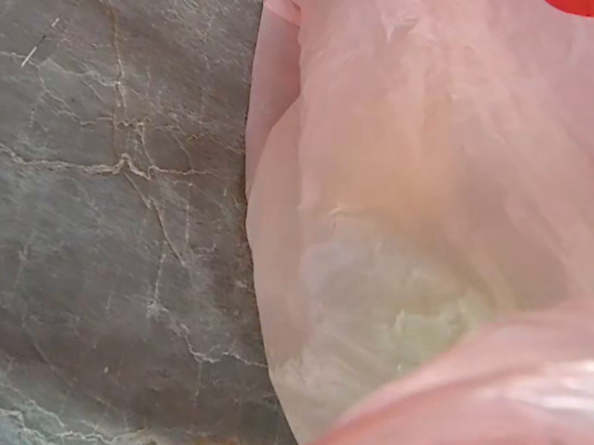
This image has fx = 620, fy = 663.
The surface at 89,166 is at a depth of 23.0 centimeters.
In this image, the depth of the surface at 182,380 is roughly 23.9 centimeters.
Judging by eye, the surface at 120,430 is 22.2 centimeters from the camera.
